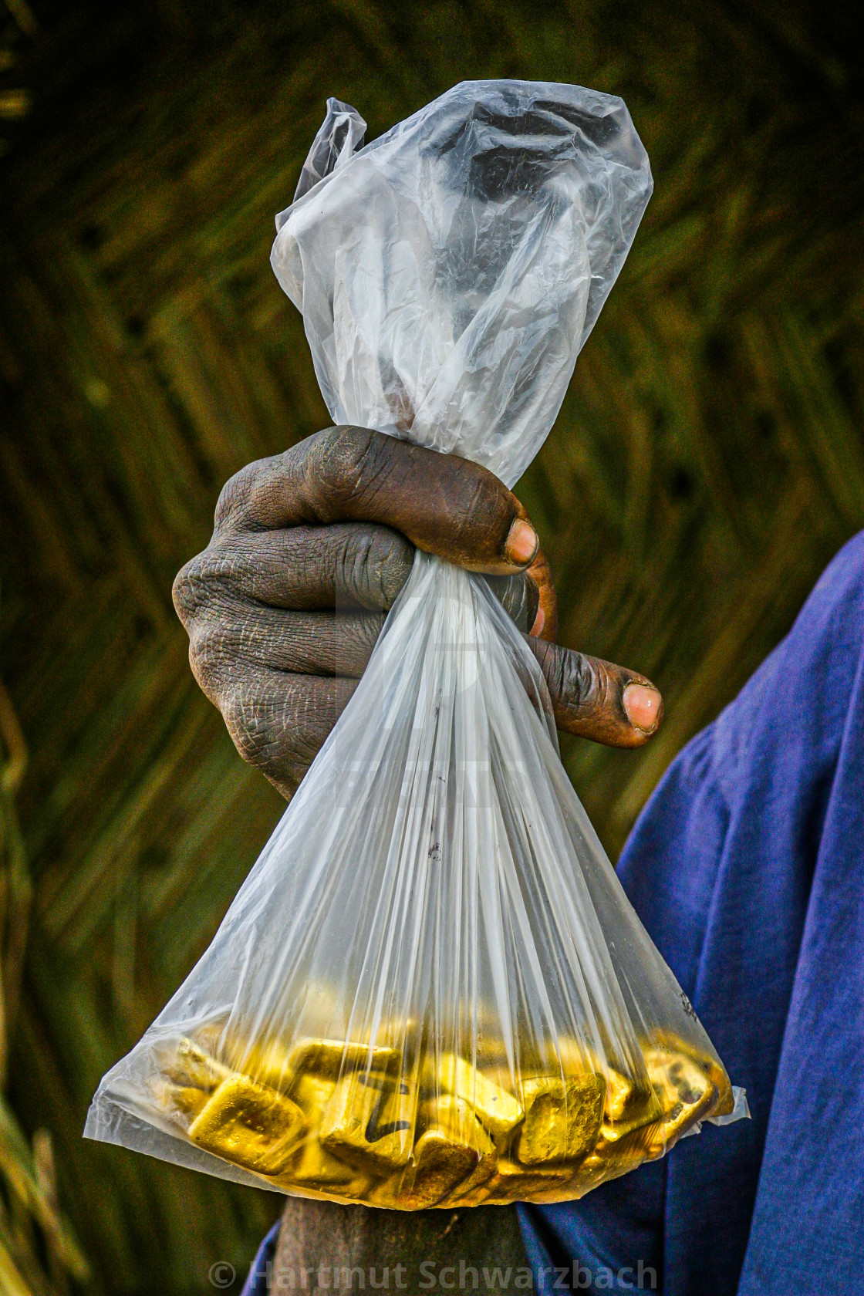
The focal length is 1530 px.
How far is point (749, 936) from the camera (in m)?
0.436
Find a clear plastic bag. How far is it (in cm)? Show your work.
Location: (443, 750)
Edge pixels: (404, 1202), (482, 82)
Size in pixels = √((482 − 404)² + (1202 − 82)²) = 1123 px
True size ≈ 26.0 cm
Depth = focal length × true size / size in pixels = 1530 × 26.0 / 1123 = 35.4 cm
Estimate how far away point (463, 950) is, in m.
0.346
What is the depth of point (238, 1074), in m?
0.328
